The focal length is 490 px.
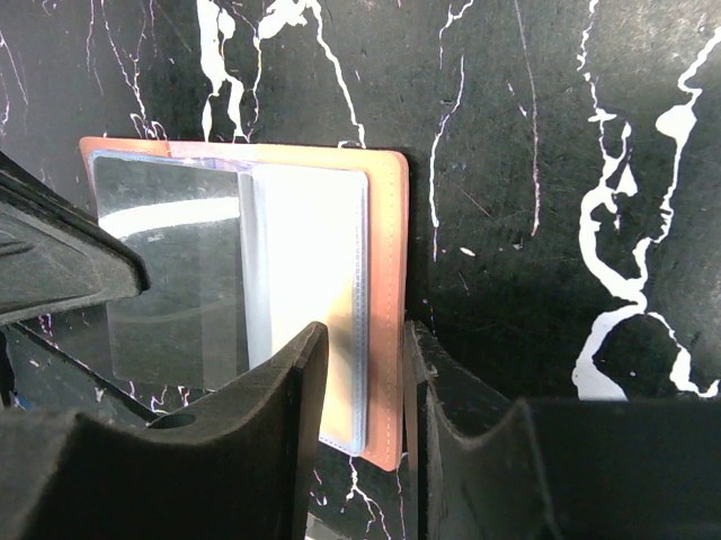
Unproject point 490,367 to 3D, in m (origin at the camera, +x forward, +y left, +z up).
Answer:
(0.140, -0.038, -0.028)

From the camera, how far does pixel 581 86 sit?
108mm

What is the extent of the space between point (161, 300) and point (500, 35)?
161 millimetres

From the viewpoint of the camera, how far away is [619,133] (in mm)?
106

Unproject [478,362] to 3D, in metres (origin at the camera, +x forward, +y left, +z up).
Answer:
(0.142, -0.035, -0.027)

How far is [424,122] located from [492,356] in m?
0.068

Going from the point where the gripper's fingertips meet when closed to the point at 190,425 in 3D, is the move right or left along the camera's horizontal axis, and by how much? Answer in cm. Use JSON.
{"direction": "left", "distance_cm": 2.5}

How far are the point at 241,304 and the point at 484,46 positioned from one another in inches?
4.61

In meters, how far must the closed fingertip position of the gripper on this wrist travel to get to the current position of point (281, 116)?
0.074

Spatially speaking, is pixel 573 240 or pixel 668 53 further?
pixel 573 240

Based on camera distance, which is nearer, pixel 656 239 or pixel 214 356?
pixel 656 239

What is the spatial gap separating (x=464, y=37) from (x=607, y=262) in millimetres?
65

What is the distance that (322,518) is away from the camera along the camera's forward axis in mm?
205

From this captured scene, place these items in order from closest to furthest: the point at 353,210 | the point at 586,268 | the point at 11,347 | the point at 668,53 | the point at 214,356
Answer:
the point at 668,53 → the point at 586,268 → the point at 353,210 → the point at 214,356 → the point at 11,347

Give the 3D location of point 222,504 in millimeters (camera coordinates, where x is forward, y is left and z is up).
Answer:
(61, 17, -29)

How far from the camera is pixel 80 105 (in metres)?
0.219

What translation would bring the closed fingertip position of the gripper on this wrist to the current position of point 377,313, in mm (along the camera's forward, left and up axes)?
(1, -5, 6)

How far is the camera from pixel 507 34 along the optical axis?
11.4cm

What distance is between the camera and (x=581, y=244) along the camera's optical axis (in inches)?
4.59

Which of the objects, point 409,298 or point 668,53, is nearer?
point 668,53

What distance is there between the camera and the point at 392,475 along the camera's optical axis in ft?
0.572

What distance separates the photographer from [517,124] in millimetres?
118

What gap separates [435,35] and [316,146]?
0.049m

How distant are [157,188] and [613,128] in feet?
0.509

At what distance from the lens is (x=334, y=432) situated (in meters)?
0.170

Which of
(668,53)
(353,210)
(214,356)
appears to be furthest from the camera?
(214,356)

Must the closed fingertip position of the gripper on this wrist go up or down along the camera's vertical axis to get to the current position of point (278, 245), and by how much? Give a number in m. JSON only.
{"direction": "up", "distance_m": 0.027}
